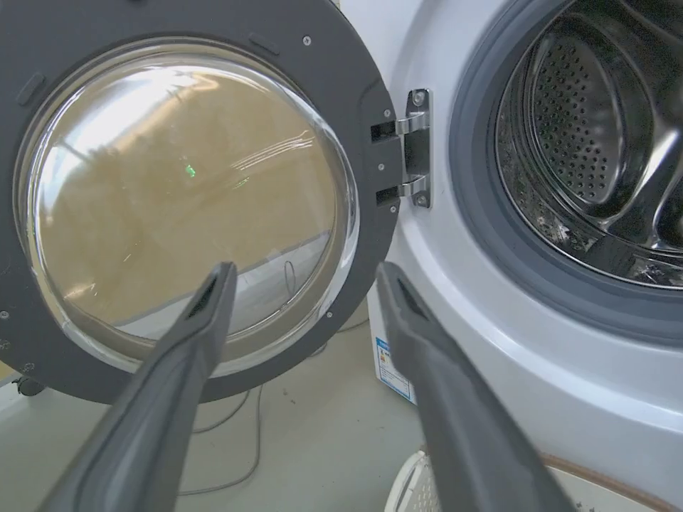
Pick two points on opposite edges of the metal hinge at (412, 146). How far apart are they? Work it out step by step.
Real size ~ 13.4 cm
Edge pixels: (412, 90), (413, 203)
Size in the image = sqrt((413 - 412)**2 + (203 - 90)**2) = 113 px
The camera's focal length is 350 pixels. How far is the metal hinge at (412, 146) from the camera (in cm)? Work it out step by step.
Distance = focal length * real size / size in the image = 350 * 13.4 / 113 = 41.5 cm
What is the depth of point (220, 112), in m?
0.299
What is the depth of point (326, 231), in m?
0.365
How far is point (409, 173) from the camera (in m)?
0.422
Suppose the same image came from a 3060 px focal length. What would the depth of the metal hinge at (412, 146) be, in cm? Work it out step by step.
Distance = focal length * real size / size in the image = 3060 * 13.4 / 113 = 362.9 cm
